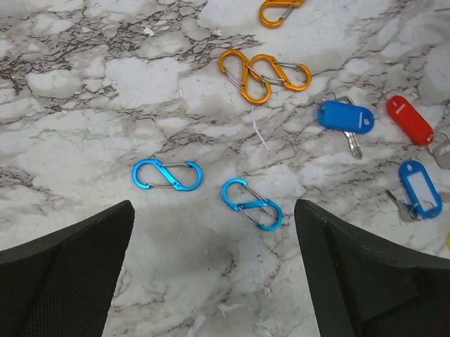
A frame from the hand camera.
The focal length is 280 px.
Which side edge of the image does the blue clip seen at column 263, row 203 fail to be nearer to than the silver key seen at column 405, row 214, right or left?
Right.
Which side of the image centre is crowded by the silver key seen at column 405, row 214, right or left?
Right.
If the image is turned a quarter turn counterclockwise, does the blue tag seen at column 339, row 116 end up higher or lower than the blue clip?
Higher.
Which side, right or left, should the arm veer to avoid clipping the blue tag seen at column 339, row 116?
Left.
